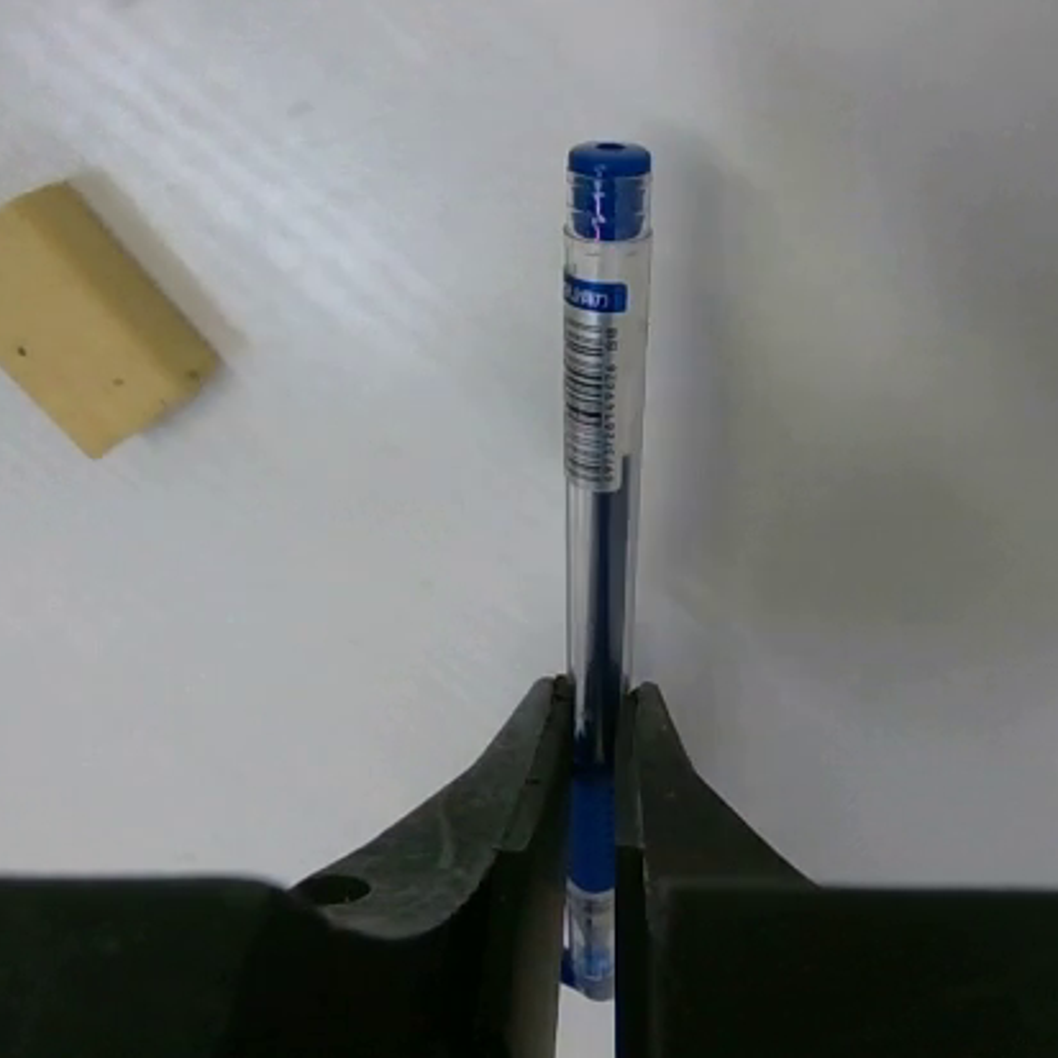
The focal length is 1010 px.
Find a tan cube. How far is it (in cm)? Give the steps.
Location: (42, 285)
Edges: (11, 375), (136, 266)
Size in pixels = √((136 − 11)² + (375 − 266)²) = 166 px
Real size ≈ 2.4 cm
Distance = focal length × real size ÷ size in pixels = 1010 × 2.4 ÷ 166 = 14.6 cm
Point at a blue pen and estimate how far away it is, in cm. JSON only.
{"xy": [605, 234], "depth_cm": 11.4}
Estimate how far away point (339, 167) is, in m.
0.130
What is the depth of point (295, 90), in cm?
12.6
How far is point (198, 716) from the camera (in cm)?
19.0
